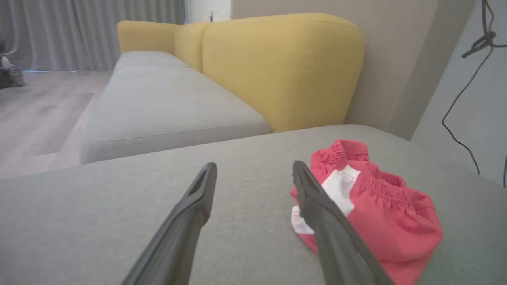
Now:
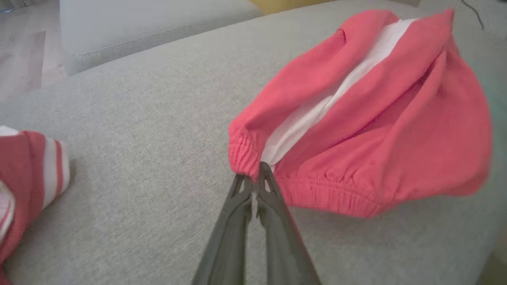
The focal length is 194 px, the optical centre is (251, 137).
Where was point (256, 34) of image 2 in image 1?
[245, 164]
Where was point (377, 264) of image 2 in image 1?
out of view
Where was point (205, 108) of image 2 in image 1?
hidden
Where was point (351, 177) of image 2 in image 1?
out of view
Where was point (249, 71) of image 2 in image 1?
[221, 214]
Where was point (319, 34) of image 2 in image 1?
hidden
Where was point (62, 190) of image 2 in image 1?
out of view
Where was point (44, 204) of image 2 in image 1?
out of view
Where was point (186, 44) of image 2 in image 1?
[179, 165]
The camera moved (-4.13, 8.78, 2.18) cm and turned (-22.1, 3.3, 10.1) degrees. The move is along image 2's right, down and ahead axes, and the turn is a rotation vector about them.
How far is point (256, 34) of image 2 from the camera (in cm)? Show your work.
Same point in image 1: (245, 164)
Lens distortion: small
With the camera's turn undone = (245, 164) rotated by (22.1, -3.3, -10.1) degrees = (232, 90)
Parallax in y = 90 − 34 = 56 px
Pixels from centre = 90 − 137 = -47 px
Depth = (focal length × move down − pixels from centre × move ahead) ÷ parallax = (194 × 8.78 − (-47) × 2.18) ÷ 56 = (1703.32 − (-102.46)) ÷ 56 = 1805.78 ÷ 56 = 32.2 cm
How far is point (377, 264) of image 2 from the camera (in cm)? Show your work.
Same point in image 1: out of view, so can't triangulate
Depth by eye ≈ 12.3 cm
